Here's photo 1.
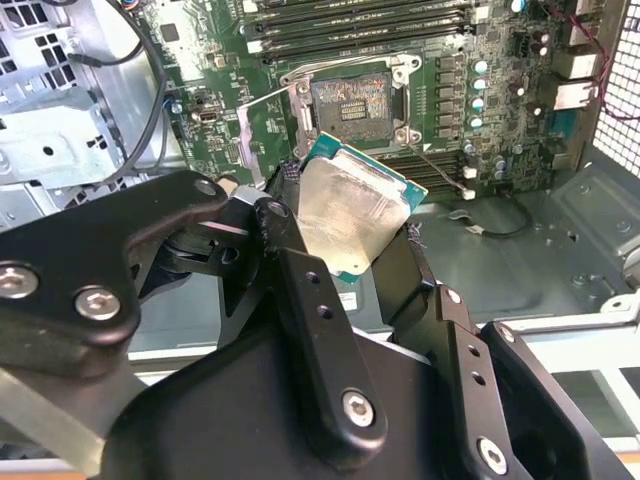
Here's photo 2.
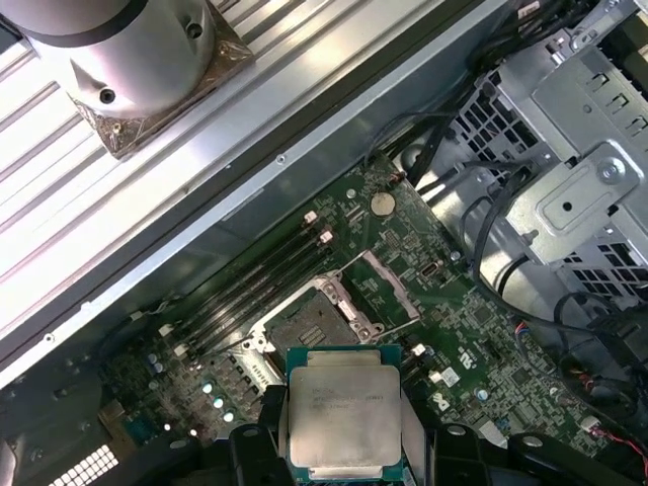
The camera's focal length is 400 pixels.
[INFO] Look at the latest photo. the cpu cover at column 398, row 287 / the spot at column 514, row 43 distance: 191 mm.
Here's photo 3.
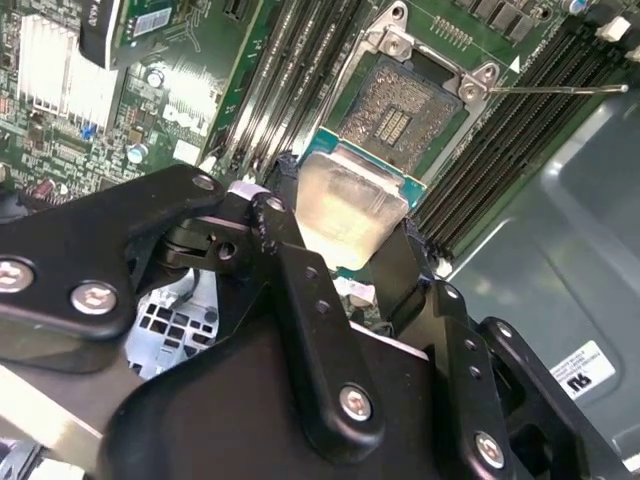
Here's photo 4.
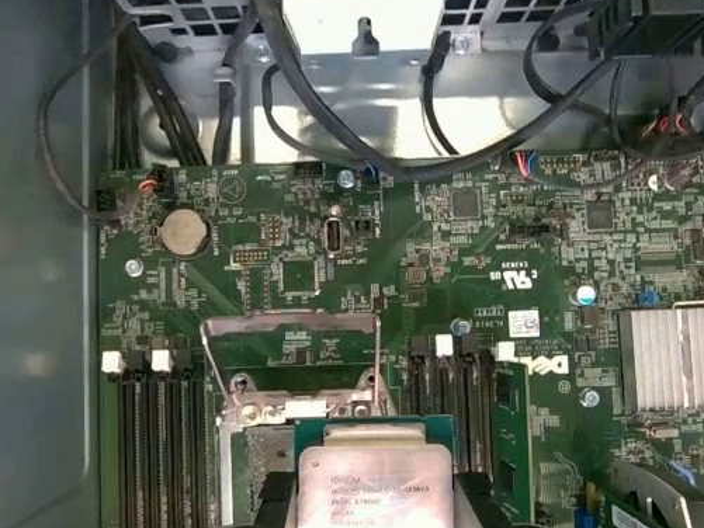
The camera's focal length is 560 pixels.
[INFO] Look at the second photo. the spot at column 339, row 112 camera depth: 192 mm.
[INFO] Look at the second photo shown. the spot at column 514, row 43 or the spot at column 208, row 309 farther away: The spot at column 208, row 309.
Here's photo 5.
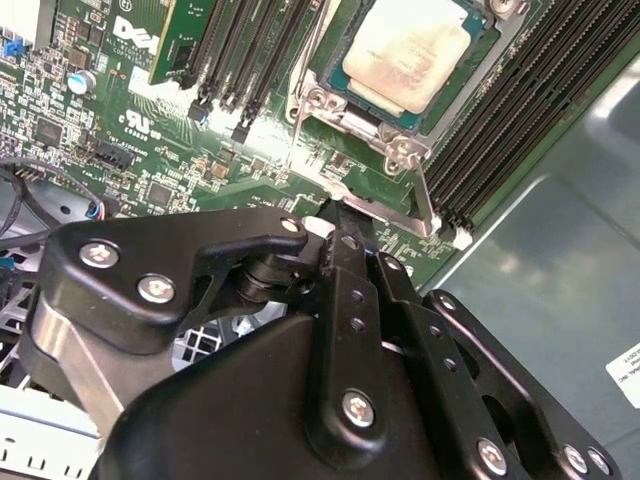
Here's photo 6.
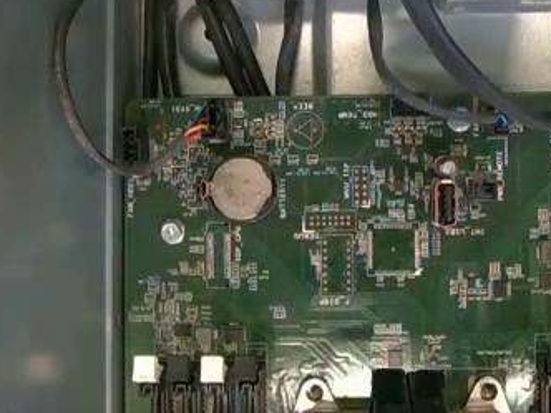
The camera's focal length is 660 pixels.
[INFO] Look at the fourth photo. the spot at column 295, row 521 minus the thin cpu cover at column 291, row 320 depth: -95 mm.
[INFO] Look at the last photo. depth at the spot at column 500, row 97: 169 mm.
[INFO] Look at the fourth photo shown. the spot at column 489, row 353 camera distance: 229 mm.
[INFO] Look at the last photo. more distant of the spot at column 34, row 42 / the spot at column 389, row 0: The spot at column 389, row 0.
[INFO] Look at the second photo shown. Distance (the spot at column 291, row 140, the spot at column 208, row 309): 192 mm.
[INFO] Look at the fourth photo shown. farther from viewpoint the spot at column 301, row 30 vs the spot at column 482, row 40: The spot at column 482, row 40.
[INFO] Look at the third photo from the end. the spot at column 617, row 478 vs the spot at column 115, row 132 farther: The spot at column 115, row 132.
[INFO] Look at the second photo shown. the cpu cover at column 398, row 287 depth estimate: 331 mm.
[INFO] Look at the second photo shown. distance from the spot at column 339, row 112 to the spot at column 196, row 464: 155 mm.
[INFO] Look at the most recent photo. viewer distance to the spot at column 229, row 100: 220 mm.
